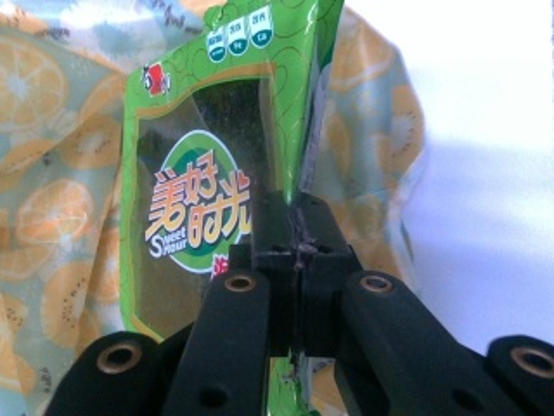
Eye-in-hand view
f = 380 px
- State how much farther from the camera the bag near x=4, y=174 is than the packet near x=206, y=186. Use a full sentence.
- Compared with the packet near x=206, y=186, the bag near x=4, y=174 is farther from the lens by 52 millimetres.
- which of the spot at pixel x=366, y=221 and the spot at pixel x=307, y=51 does the camera see from farther away
Use a full sentence.
- Looking at the spot at pixel x=366, y=221 and the spot at pixel x=307, y=51, the one further back is the spot at pixel x=366, y=221.
- Guess how far the spot at pixel x=530, y=267 is from the lens. Use a full sentence.
- From the lens, the spot at pixel x=530, y=267 is about 181 millimetres away.
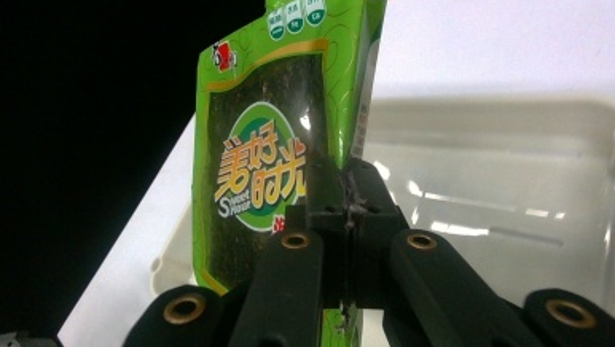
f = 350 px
- State how much farther from the camera the spot at pixel x=472, y=107 is than the spot at pixel x=207, y=226. Use a full sentence.
- Compared with the spot at pixel x=207, y=226, the spot at pixel x=472, y=107 is farther from the lens by 37 millimetres.
- which of the packet near x=265, y=148 and the spot at pixel x=340, y=330 does the camera see from farther away
Use a full sentence.
- Looking at the packet near x=265, y=148 and the spot at pixel x=340, y=330, the one further back is the packet near x=265, y=148.
- Guess how far the spot at pixel x=379, y=137 is from the lens. Use a full sentence.
- From the lens, the spot at pixel x=379, y=137 is about 285 millimetres away.
